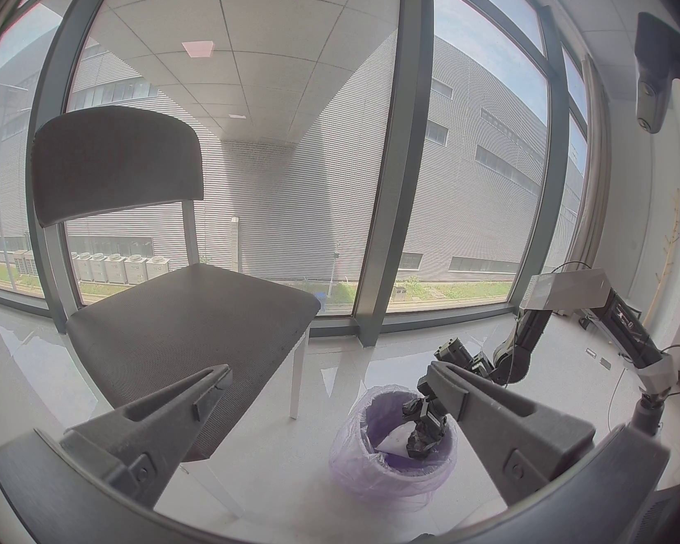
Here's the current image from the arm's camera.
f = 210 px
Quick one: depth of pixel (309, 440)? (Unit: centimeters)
51.9
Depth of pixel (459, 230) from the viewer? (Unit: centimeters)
106.0
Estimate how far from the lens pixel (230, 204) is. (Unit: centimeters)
69.6
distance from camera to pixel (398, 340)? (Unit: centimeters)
103.3
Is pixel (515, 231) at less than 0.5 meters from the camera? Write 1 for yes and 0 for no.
0
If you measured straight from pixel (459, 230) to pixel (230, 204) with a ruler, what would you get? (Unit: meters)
1.109
